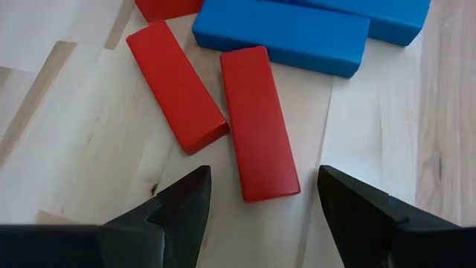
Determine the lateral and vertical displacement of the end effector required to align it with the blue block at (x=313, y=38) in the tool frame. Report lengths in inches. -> Right: 1.0 inches, then up: 2.3 inches.
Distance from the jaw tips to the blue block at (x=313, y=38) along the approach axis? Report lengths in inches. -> 1.4 inches.
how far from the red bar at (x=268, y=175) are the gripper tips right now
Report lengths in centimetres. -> 0.6 centimetres.
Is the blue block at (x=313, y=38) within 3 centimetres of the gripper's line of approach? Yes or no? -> No.
